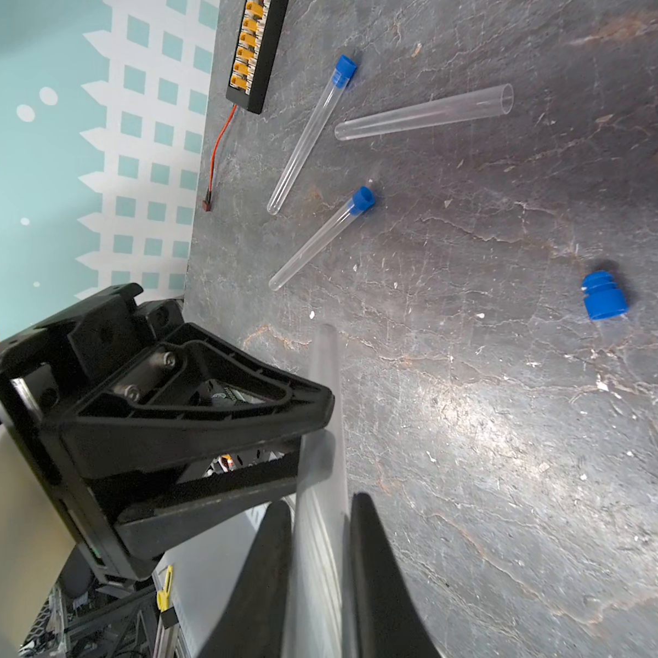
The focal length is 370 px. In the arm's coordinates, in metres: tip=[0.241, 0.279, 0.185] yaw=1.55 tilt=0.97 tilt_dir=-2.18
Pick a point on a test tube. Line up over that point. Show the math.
Test tube: pixel (346, 67)
Spot straight below the gripper: (558, 419)
Error right in the image ≈ -0.153 m
Error up in the image ≈ 0.254 m
Image right, in the arm's axes = (cos(yaw), sin(yaw)) = (cos(1.55), sin(1.55)) = (0.021, 1.000)
Image up, in the arm's axes = (-sin(yaw), cos(yaw)) = (-1.000, 0.021)
Move = error right · image right + error up · image up = -0.153 · (0.021, 1.000) + 0.254 · (-1.000, 0.021) = (-0.257, -0.148) m
New position = tip + move = (0.241, 0.279) + (-0.257, -0.148) = (-0.016, 0.131) m
Distance to move = √((-0.257)² + (-0.148)²) = 0.297 m
Lined up already (within 0.02 m)? 0.297 ≥ 0.02, so no
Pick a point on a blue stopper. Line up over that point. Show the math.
Blue stopper: pixel (605, 300)
Spot straight below the gripper: (558, 419)
Error right in the image ≈ 0.025 m
Error up in the image ≈ 0.061 m
Image right, in the arm's axes = (cos(yaw), sin(yaw)) = (cos(1.55), sin(1.55)) = (0.021, 1.000)
Image up, in the arm's axes = (-sin(yaw), cos(yaw)) = (-1.000, 0.021)
Move = error right · image right + error up · image up = 0.025 · (0.021, 1.000) + 0.061 · (-1.000, 0.021) = (-0.060, 0.026) m
New position = tip + move = (0.241, 0.279) + (-0.060, 0.026) = (0.181, 0.305) m
Distance to move = √((-0.060)² + 0.026²) = 0.065 m
Lined up already (within 0.02 m)? 0.065 ≥ 0.02, so no
